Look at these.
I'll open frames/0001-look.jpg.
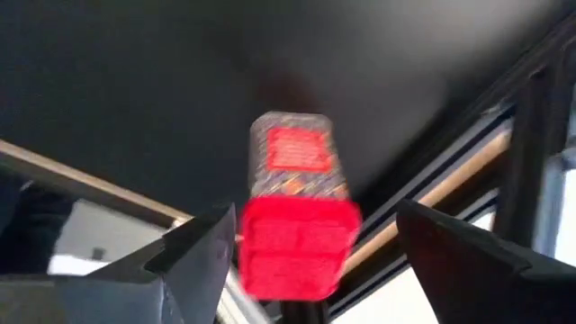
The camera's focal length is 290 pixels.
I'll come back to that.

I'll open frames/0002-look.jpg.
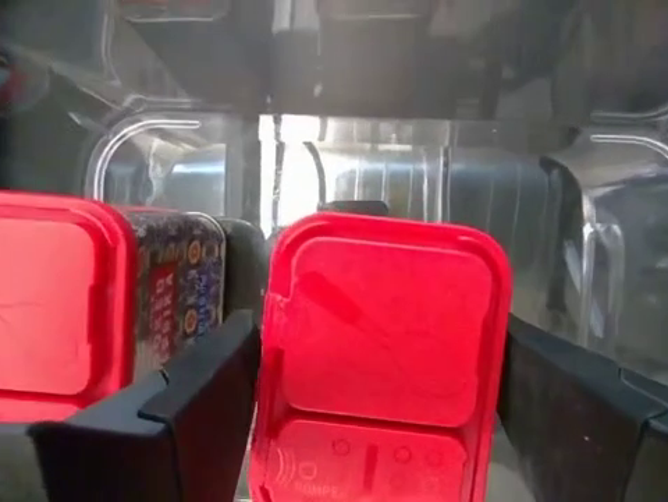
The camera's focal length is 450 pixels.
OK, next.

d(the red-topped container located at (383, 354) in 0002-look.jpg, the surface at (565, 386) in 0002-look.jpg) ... 0.03 m
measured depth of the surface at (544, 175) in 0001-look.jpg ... 0.13 m
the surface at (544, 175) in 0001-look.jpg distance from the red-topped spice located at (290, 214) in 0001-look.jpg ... 0.11 m
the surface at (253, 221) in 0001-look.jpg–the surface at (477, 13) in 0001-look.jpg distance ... 0.16 m
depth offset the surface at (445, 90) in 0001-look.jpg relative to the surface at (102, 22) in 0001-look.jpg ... 0.03 m
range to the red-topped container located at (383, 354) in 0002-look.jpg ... 0.08 m
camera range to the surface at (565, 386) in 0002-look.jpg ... 0.07 m
